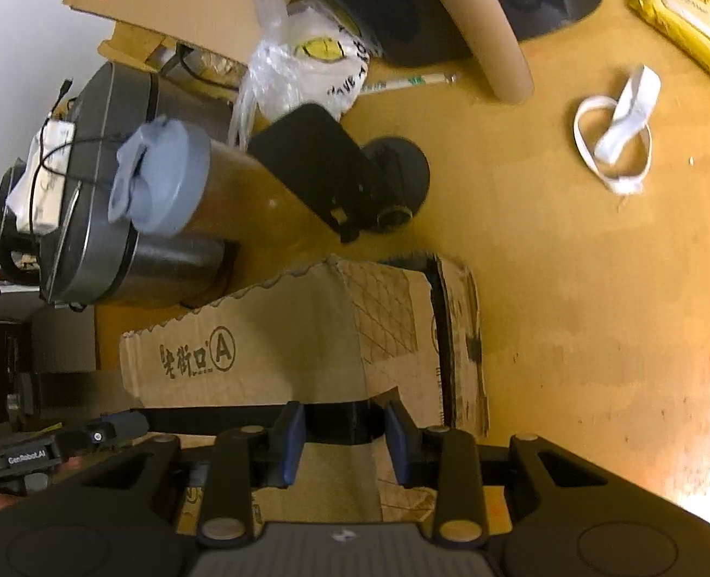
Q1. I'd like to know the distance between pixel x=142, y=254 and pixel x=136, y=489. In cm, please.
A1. 33.2

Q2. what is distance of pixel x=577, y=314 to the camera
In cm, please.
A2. 26.1

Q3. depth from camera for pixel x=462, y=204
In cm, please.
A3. 31.8

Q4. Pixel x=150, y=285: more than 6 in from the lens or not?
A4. yep

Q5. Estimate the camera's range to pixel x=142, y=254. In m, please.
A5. 0.341

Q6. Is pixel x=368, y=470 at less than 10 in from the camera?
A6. yep

